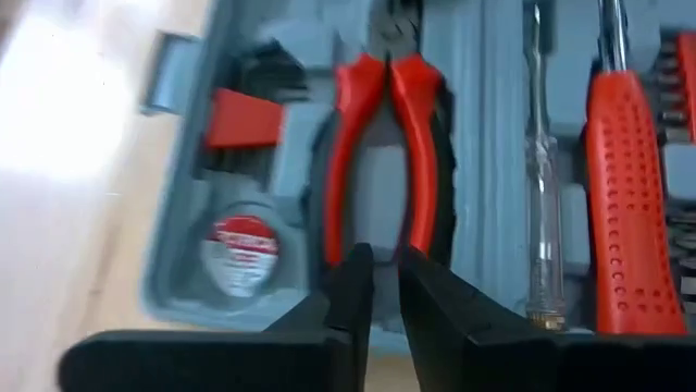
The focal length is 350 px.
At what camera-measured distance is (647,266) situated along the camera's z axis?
0.13m

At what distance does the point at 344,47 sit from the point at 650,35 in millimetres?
137

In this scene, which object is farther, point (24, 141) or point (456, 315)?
point (24, 141)

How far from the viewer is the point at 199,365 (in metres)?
0.04

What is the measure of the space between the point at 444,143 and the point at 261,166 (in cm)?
8.4

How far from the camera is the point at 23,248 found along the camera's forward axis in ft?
0.56

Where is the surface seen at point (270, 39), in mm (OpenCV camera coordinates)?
(-42, -82, 180)

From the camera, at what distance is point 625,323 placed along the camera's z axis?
12.3cm

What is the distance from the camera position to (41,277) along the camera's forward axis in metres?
0.17

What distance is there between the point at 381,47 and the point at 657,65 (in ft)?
0.40

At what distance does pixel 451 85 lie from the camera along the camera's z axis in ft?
0.52

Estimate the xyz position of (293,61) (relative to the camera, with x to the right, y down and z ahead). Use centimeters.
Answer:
(-3.0, -7.0, 17.9)

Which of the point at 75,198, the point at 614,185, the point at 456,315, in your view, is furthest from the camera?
the point at 75,198

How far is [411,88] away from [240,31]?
9.8 cm

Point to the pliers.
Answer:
(422, 152)

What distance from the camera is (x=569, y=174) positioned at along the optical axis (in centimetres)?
14.9

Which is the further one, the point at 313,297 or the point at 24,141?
the point at 24,141

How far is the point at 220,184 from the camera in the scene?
16.5 centimetres
